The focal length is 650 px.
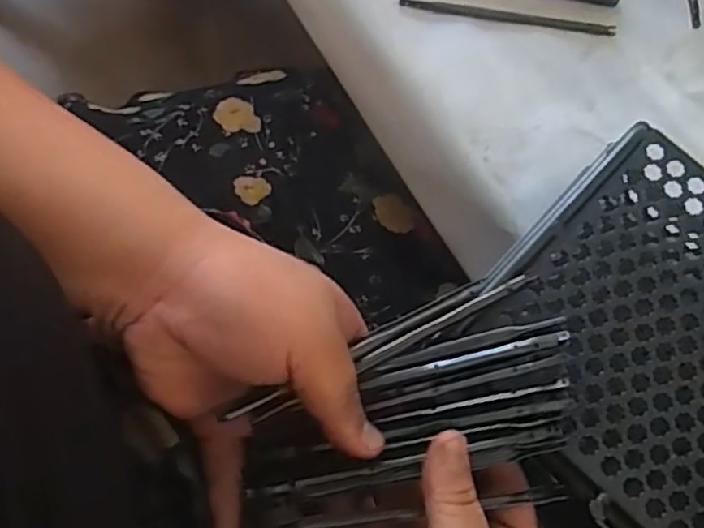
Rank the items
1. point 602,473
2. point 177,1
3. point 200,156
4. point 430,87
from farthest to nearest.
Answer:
point 177,1, point 200,156, point 430,87, point 602,473

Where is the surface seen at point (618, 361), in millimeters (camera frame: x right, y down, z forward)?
(114, 42, 277)

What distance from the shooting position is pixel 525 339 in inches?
10.74

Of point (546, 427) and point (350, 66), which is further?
point (350, 66)

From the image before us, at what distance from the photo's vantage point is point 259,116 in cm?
46.3

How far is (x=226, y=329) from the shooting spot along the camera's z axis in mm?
242

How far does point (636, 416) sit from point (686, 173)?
11.5cm

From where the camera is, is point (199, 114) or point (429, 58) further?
point (199, 114)

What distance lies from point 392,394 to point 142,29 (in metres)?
0.919

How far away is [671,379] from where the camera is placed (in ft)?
0.903

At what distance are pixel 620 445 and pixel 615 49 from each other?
251 mm

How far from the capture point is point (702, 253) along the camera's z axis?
289 mm

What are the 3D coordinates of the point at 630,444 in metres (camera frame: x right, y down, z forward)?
(0.116, 0.076, 0.270)

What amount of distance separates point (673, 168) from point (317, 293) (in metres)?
0.177

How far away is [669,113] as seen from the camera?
0.389 m

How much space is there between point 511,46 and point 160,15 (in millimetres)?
769

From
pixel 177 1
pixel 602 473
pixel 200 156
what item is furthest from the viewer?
pixel 177 1

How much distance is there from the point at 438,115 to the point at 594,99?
0.096 m

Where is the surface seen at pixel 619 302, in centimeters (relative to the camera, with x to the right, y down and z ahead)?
(11.7, 1.7, 28.3)

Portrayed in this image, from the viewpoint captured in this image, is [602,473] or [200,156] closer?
[602,473]

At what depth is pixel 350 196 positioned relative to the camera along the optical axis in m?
0.451

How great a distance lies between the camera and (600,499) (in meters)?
0.266

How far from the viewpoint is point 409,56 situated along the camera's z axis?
1.302ft
